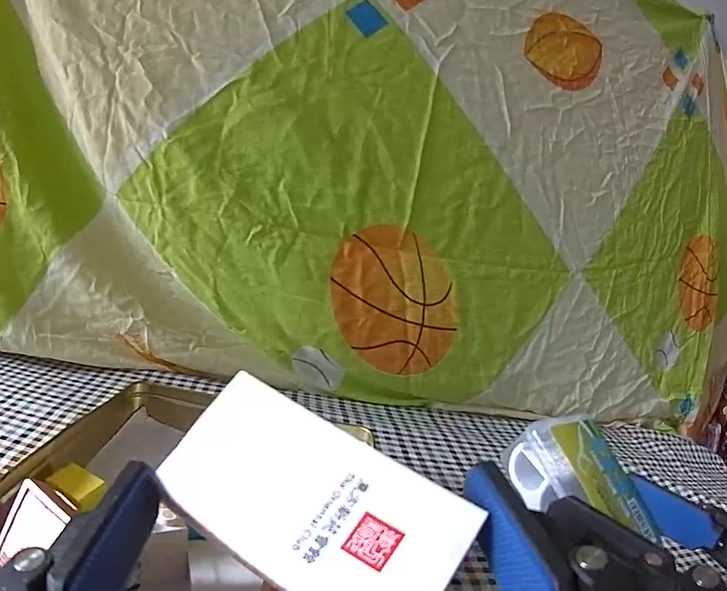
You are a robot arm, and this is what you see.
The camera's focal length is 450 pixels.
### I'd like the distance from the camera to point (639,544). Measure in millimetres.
103

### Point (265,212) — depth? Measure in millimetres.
430

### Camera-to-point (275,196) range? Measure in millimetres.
430

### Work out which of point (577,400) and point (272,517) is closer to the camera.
point (272,517)

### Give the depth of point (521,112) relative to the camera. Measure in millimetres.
481

